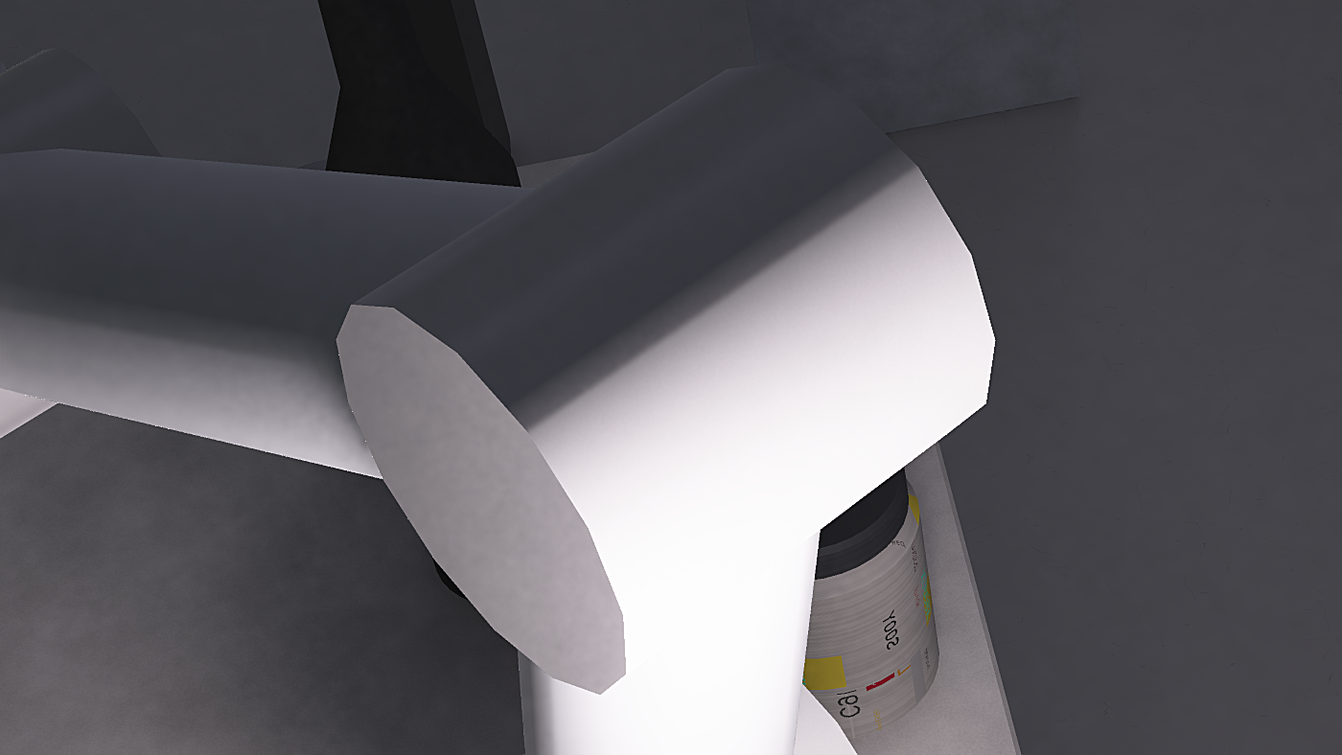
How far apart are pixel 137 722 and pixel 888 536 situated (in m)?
0.330

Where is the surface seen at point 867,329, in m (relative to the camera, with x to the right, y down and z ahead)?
(0.038, -0.009, 0.451)

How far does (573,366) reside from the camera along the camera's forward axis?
1.404 ft

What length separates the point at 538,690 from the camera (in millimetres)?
548

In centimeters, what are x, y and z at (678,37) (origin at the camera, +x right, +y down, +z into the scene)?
(0.9, -44.1, 301.4)

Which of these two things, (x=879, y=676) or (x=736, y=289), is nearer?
(x=736, y=289)

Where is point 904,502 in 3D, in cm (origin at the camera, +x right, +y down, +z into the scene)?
(8.3, 4.5, 83.0)

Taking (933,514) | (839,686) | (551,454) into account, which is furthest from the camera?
(933,514)

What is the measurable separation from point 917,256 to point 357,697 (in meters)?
0.532

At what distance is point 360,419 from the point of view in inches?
19.33

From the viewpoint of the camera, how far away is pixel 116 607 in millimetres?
1000

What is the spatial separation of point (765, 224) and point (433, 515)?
9.8cm

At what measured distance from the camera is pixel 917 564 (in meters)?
0.843

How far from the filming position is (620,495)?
16.75 inches

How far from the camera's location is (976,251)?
2577mm

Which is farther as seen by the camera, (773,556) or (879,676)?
(879,676)

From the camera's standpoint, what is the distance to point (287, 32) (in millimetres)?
3194

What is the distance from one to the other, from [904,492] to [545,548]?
0.398 meters

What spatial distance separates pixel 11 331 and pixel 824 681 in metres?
0.352

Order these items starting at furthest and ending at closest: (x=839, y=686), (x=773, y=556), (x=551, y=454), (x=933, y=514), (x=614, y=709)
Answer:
(x=933, y=514)
(x=839, y=686)
(x=614, y=709)
(x=773, y=556)
(x=551, y=454)

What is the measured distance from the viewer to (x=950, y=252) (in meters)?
0.461

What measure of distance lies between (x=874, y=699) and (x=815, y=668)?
0.100 feet
